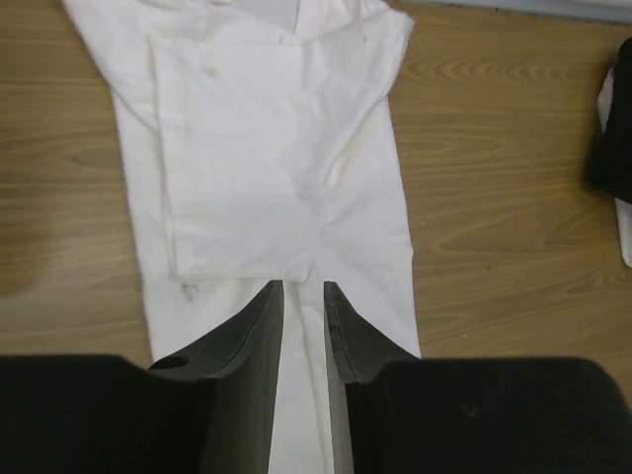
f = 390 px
Between the spot at pixel x=586, y=85 and the spot at pixel x=400, y=176, the one lying at greater depth is the spot at pixel x=586, y=85.
Relative to the camera, the spot at pixel x=616, y=260 is deeper than the spot at pixel x=99, y=34 by 173 millimetres.
As far as I can tell, the spot at pixel x=217, y=90 is 307 millimetres from the camera.
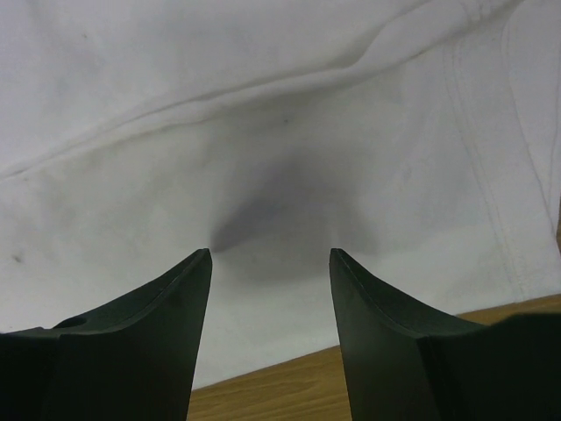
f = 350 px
Relative to the camera, the spot at pixel x=329, y=156 is deeper than the spot at pixel x=127, y=298 by 49 millimetres.
As far as I can tell, the spot at pixel x=376, y=258 is 167 millimetres from the camera.
